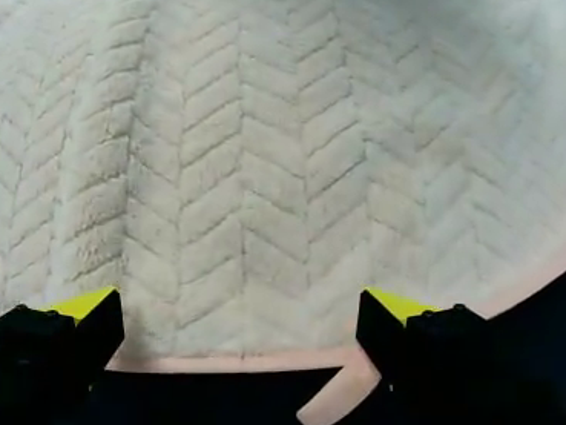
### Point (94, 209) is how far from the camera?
120mm

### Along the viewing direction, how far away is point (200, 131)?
132mm

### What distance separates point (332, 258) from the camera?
127mm

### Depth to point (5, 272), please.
113mm

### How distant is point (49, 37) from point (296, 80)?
149mm

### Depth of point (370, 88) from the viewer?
142mm

